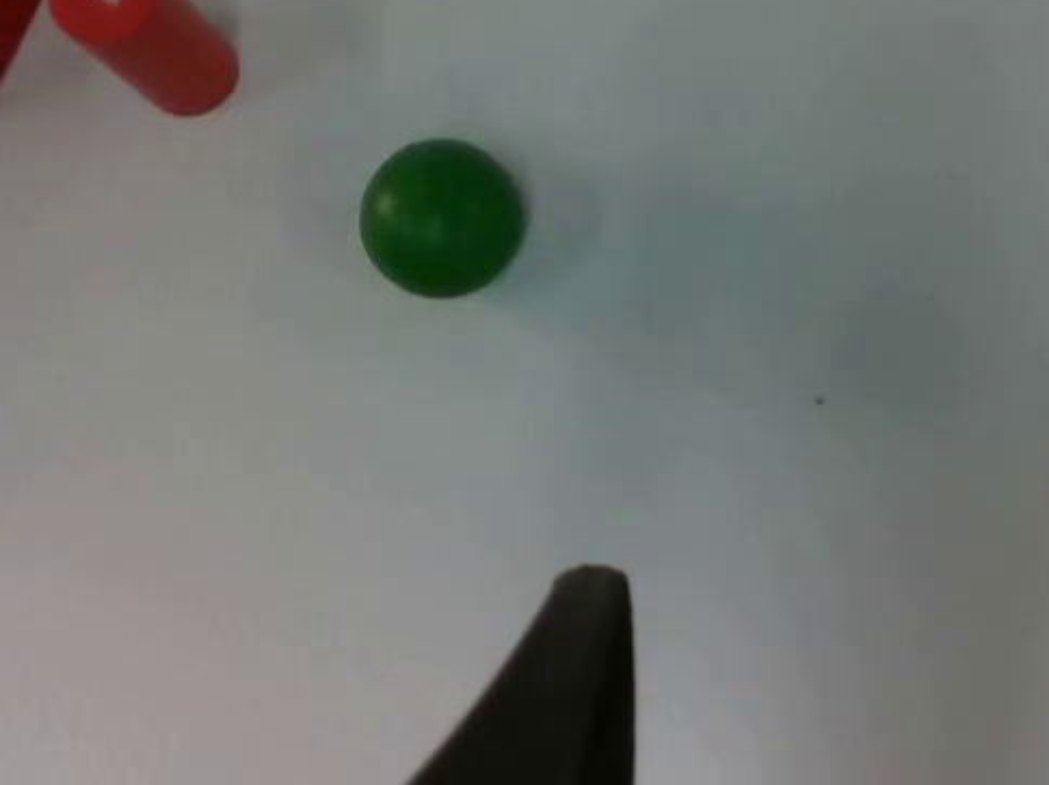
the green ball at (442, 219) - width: 4.3 centimetres
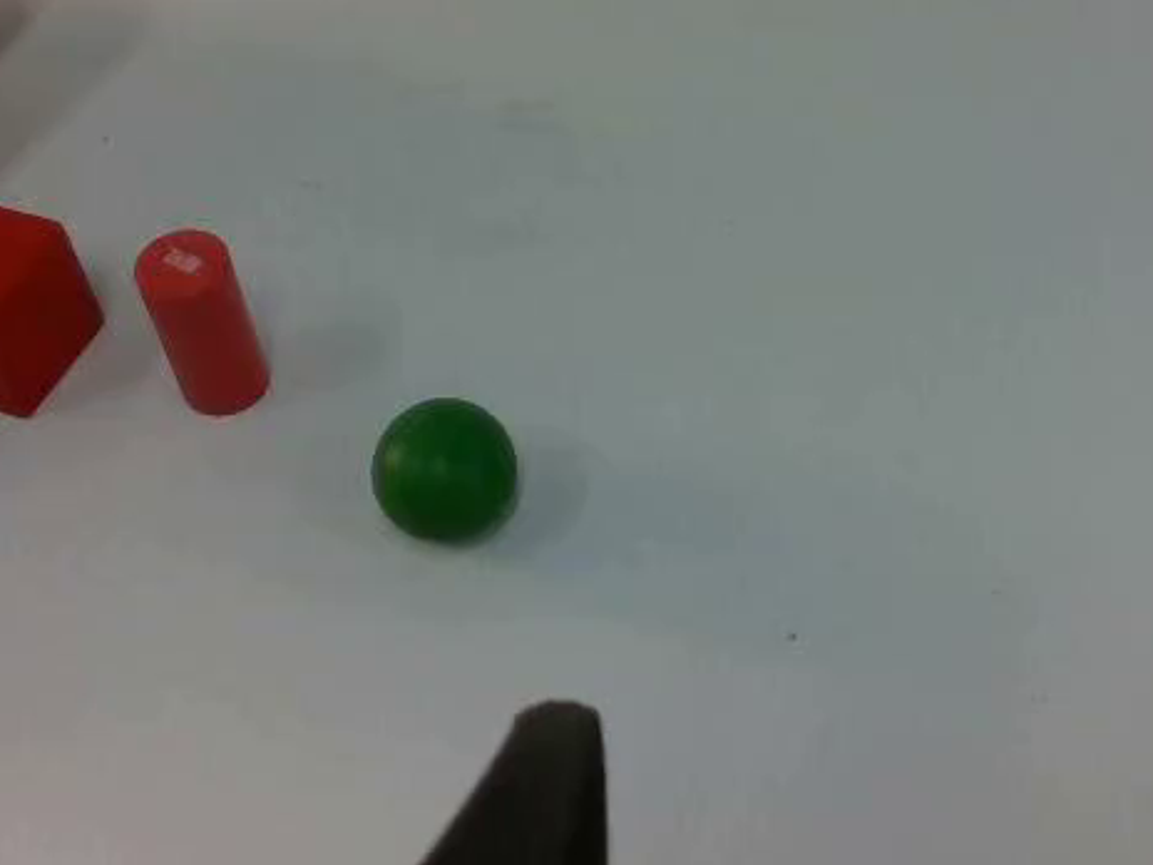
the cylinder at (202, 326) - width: 2.8 centimetres
